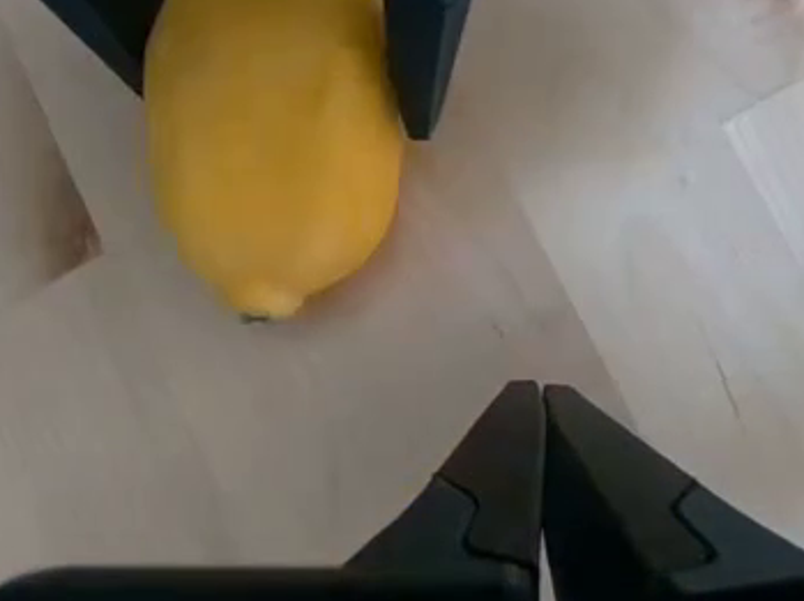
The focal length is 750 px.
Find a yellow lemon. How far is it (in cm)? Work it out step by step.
Pixel: (270, 97)
Edge pixels: (150, 142), (393, 98)
Size in the image = sqrt((393 - 150)**2 + (142 - 98)**2) = 247 px
True size ~ 4.6 cm
Distance from the camera = focal length * true size / size in the image = 750 * 4.6 / 247 = 14.0 cm
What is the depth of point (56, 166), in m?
0.185
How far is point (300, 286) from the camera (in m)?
0.143
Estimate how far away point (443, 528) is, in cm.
6.4
